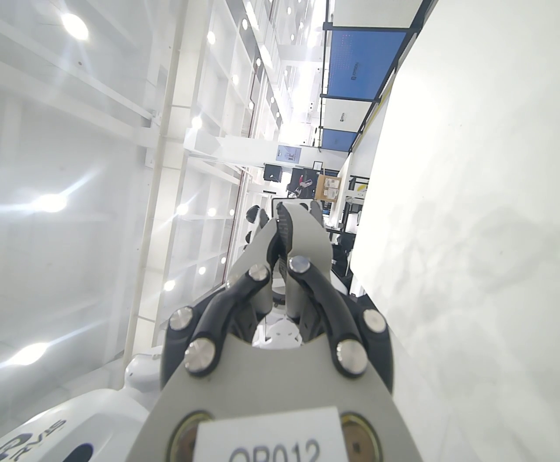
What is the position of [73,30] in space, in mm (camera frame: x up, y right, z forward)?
(2088, -2467, 2140)

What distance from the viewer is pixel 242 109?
4263 millimetres

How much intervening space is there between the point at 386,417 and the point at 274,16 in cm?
602.9

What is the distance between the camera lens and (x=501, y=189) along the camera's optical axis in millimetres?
150

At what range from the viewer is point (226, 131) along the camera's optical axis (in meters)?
4.083

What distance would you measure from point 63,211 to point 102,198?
1.338ft

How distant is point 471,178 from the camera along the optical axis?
0.181 metres

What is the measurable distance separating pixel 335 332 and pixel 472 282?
0.169 metres

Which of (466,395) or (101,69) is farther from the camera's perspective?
(101,69)

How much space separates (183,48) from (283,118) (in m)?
2.616

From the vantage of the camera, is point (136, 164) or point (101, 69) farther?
point (136, 164)

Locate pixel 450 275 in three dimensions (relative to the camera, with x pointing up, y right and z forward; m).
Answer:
(-0.057, 0.153, 0.189)

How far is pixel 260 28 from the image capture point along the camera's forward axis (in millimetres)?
3883

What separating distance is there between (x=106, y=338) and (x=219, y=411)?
15.143 feet

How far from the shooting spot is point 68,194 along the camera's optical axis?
93.83 inches

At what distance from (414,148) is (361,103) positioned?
3.278 m

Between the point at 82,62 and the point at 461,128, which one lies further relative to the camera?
the point at 82,62

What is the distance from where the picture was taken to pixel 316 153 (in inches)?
151.05

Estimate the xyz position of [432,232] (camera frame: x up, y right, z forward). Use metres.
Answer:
(-0.018, 0.163, 0.228)

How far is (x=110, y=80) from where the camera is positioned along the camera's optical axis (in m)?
2.532

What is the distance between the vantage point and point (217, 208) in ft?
14.528

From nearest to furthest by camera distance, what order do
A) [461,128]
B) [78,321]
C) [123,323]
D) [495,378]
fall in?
[495,378], [461,128], [78,321], [123,323]

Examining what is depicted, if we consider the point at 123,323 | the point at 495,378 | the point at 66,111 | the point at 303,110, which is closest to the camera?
the point at 495,378
